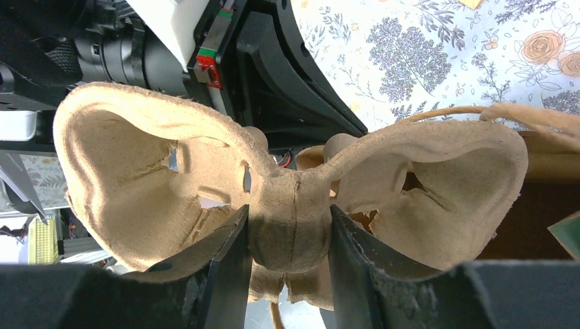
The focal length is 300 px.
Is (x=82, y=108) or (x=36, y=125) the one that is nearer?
(x=82, y=108)

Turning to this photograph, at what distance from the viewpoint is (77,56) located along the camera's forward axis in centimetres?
15.8

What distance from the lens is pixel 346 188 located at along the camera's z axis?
0.14 meters

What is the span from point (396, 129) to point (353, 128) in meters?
0.09

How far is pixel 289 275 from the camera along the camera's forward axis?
0.449ft

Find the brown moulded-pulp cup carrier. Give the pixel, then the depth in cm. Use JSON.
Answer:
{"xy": [287, 199], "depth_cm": 11.5}

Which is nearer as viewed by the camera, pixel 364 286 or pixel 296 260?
pixel 364 286

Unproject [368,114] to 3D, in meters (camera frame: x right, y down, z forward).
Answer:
(0.125, -0.088, 0.489)

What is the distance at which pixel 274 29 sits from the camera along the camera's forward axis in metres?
0.14

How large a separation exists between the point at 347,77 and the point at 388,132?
43.5 centimetres

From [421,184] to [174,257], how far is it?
0.13m

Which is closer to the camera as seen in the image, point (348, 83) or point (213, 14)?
point (213, 14)

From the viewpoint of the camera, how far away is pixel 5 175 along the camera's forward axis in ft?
1.78

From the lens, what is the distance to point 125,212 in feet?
0.49

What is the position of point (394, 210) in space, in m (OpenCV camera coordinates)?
(0.056, 0.023, 0.163)

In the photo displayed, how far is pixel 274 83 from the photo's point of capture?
5.70 inches

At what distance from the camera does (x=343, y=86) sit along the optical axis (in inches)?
20.54
